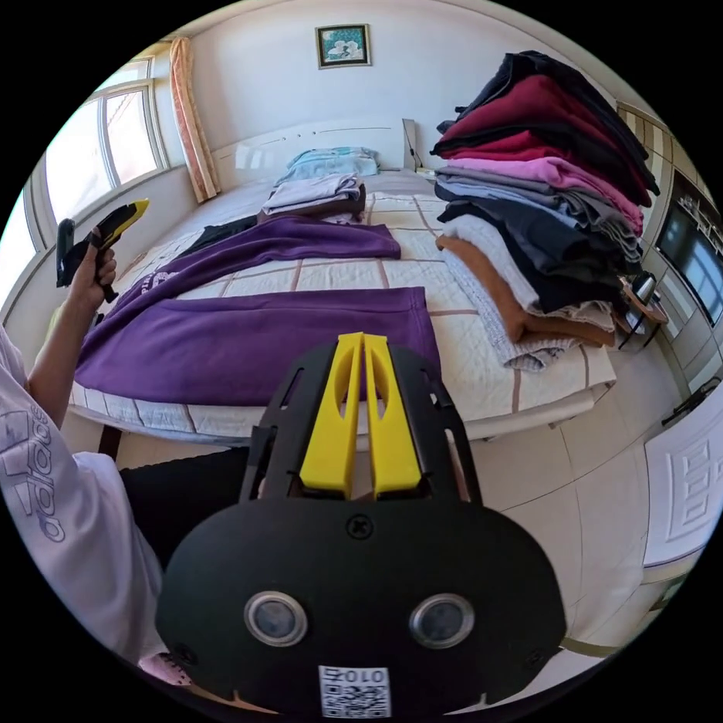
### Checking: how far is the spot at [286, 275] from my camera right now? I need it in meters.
0.436

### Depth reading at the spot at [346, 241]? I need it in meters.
0.477

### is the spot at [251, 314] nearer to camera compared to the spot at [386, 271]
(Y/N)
Y

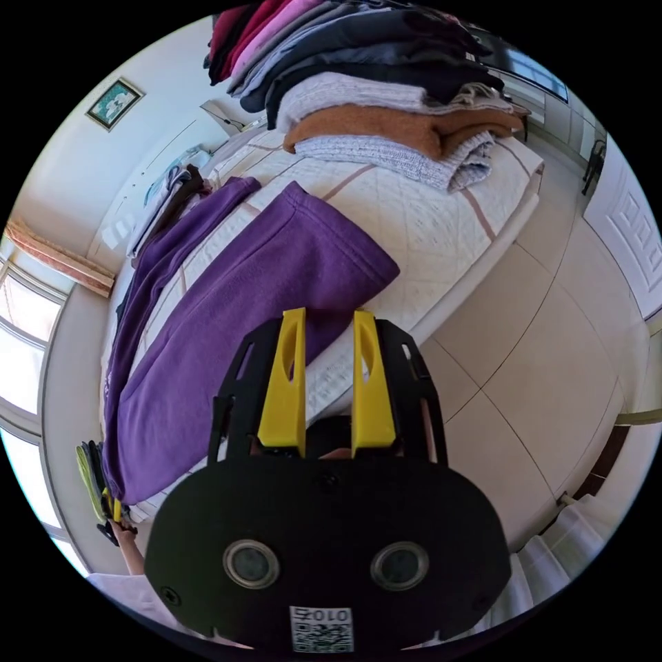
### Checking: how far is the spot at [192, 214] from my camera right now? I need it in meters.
0.305

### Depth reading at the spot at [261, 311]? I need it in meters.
0.179

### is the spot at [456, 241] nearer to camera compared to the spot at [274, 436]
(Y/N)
N

